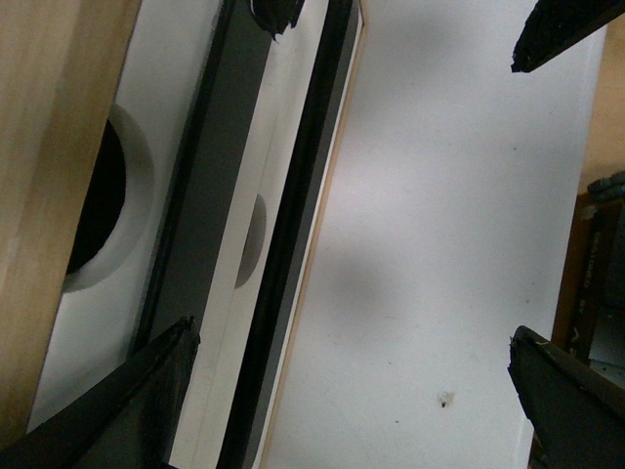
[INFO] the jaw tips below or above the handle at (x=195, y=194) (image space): below
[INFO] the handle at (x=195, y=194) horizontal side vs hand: left
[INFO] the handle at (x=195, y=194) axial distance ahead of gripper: 1.6 centimeters
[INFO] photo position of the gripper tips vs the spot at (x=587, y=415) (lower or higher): higher
